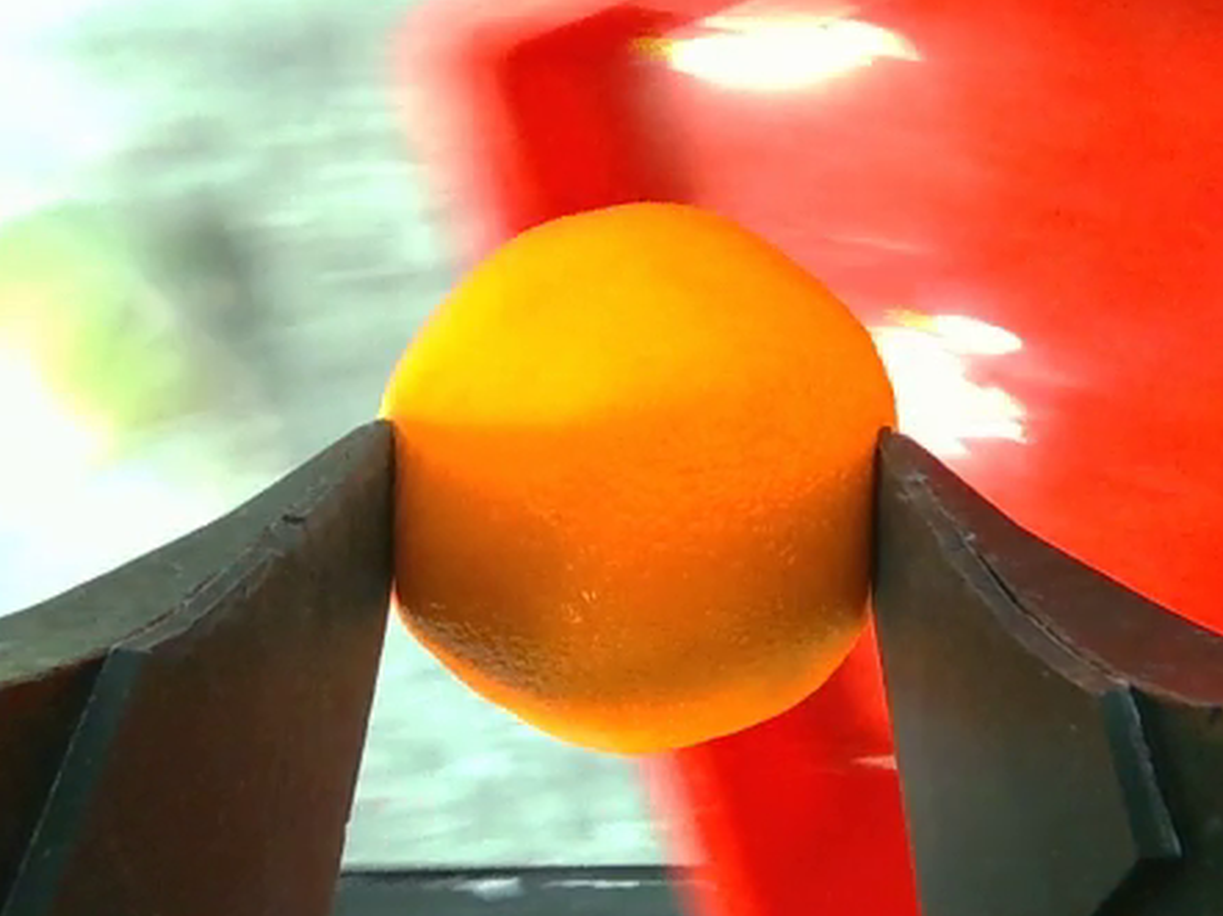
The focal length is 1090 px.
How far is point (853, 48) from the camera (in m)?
0.318
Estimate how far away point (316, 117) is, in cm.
39.5
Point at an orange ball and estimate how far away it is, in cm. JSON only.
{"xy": [637, 590], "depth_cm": 12.2}
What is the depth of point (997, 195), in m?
0.313
